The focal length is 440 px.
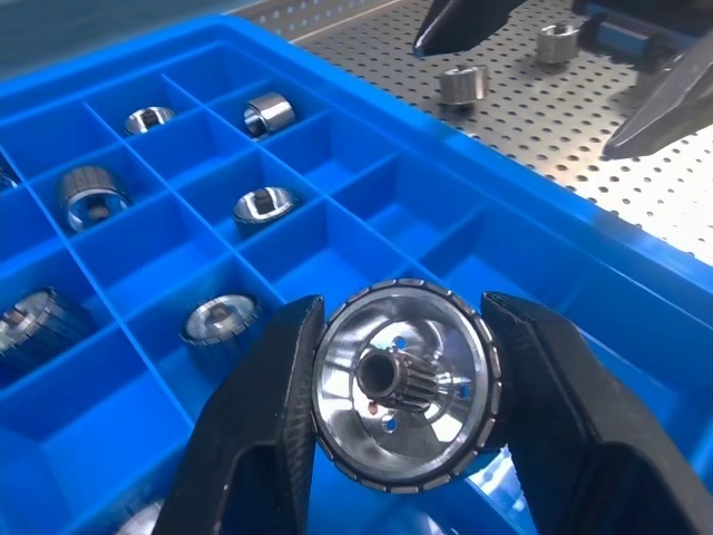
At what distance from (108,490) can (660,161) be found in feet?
1.18

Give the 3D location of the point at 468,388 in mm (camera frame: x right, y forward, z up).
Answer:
(21, 82, -22)

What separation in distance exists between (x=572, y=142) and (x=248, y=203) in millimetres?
229

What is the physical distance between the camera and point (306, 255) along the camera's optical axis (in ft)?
0.73

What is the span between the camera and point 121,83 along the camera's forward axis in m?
0.27

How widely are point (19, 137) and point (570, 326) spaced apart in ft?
0.96

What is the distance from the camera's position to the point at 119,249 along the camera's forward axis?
0.686 feet

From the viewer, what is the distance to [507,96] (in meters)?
0.34

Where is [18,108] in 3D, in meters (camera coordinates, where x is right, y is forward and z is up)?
(-0.190, 0.243, 0.091)

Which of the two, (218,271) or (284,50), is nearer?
(218,271)

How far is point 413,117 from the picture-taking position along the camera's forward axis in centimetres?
21.8

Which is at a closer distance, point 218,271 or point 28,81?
point 218,271

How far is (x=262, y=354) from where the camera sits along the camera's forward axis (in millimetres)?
79

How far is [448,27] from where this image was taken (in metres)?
0.15

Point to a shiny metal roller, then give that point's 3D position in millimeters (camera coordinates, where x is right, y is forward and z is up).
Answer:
(403, 386), at (9, 83, -22)

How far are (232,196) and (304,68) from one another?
8.8 centimetres

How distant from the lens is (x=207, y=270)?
0.18 m

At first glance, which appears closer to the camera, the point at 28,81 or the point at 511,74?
the point at 28,81
